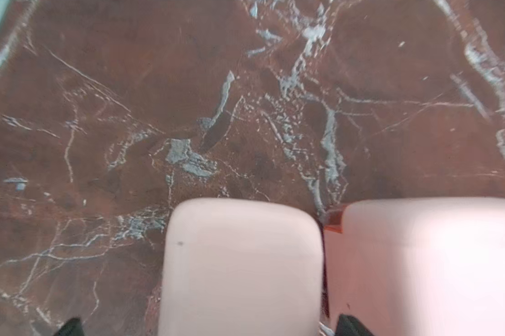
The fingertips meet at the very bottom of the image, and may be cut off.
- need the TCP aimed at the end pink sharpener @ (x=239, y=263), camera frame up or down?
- Up.
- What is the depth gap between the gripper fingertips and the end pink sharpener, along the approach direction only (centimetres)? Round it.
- 1 centimetre.
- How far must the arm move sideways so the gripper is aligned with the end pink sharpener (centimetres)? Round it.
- 1 centimetre right.
